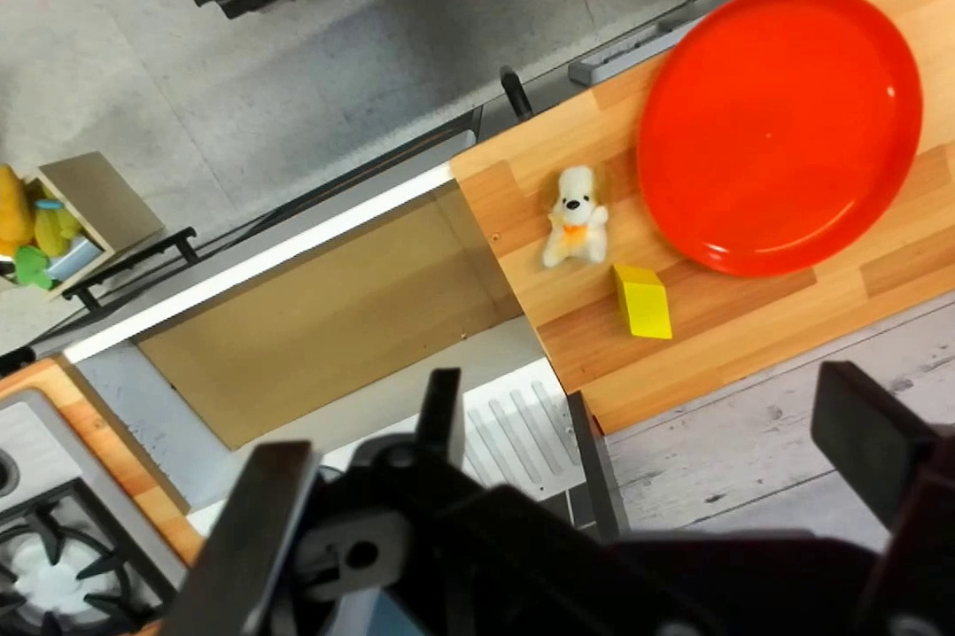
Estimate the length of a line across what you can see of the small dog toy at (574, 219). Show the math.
Real span: about 5.9 cm
Endpoints: (574, 166), (574, 258)
Span in pixels = 258 - 166 = 92 px
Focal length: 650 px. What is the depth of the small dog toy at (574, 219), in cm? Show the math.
Depth = focal length * real span / span in pixels = 650 * 5.9 / 92 = 41.7 cm
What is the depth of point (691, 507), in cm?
37.8
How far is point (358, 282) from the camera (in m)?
0.566
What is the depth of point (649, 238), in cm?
45.5
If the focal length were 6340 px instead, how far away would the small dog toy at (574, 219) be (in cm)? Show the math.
Depth = focal length * real span / span in pixels = 6340 * 5.9 / 92 = 406.6 cm
